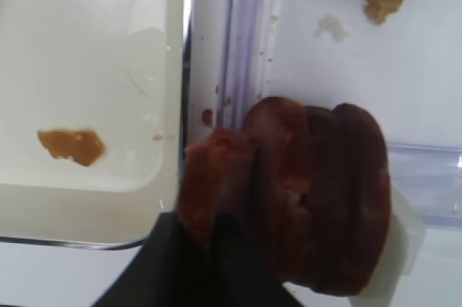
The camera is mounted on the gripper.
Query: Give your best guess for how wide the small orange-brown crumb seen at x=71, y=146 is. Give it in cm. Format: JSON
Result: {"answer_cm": 1.3}
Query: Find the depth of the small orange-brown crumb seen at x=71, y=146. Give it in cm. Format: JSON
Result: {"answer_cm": 17.9}
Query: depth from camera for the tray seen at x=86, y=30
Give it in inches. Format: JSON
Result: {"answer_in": 6.3}
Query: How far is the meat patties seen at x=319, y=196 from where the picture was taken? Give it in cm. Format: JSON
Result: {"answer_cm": 11.9}
